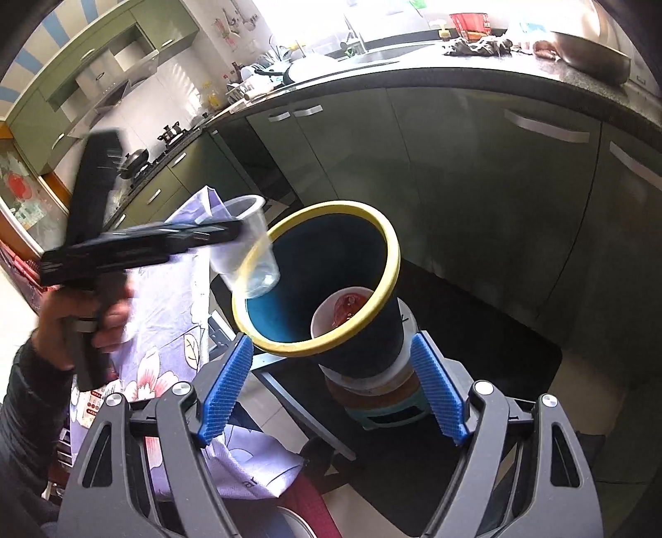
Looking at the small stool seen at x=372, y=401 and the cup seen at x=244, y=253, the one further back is the small stool.
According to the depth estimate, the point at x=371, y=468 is 24.7 inches from the camera.
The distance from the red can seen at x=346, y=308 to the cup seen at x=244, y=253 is 10.2 inches.
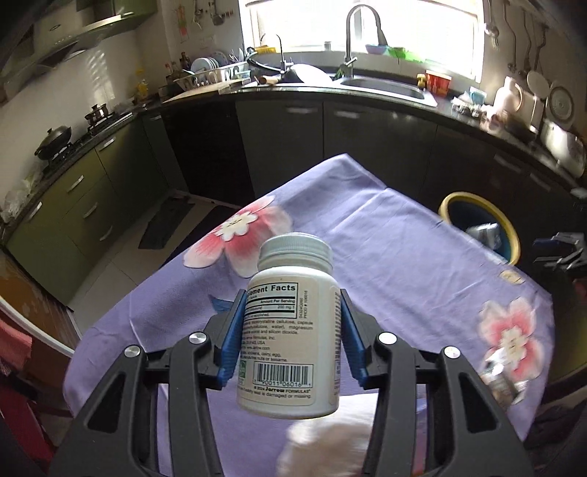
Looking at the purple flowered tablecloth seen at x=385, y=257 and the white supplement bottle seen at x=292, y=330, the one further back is the purple flowered tablecloth.
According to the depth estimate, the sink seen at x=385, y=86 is 32.5 inches from the camera.
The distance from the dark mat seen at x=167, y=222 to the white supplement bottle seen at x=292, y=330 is 64.7 inches.
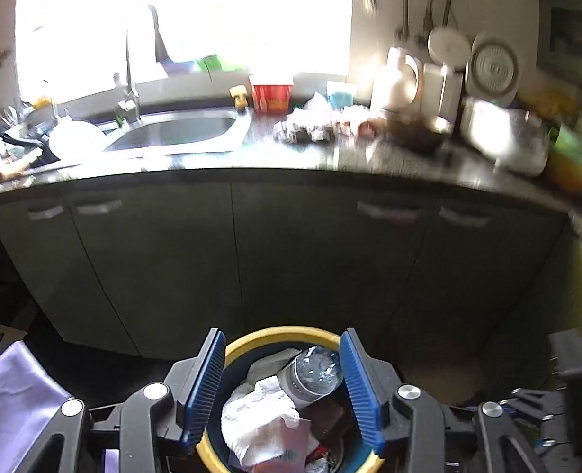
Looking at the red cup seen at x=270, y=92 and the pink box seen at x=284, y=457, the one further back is the red cup.
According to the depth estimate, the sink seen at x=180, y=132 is 32.5 inches from the camera.
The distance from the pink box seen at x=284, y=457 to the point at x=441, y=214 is 20.8 inches.
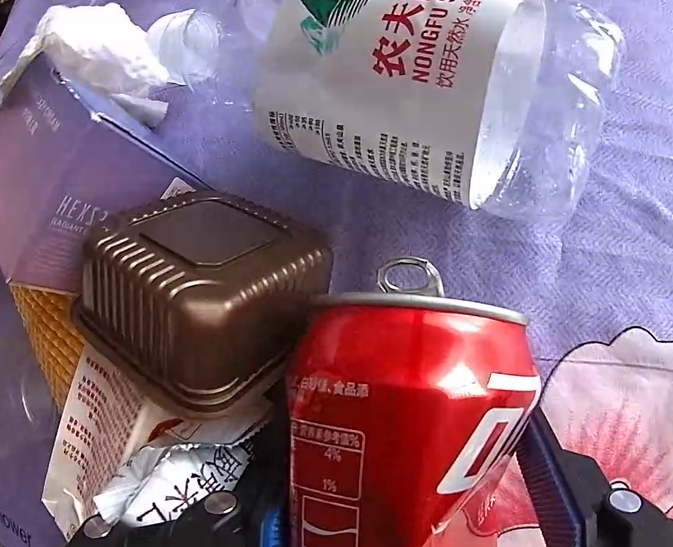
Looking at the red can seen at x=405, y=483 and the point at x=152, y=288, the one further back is the point at x=152, y=288.
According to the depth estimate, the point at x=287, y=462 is 3.5 inches from the camera.
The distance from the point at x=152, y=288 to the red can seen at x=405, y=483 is 2.8 inches.
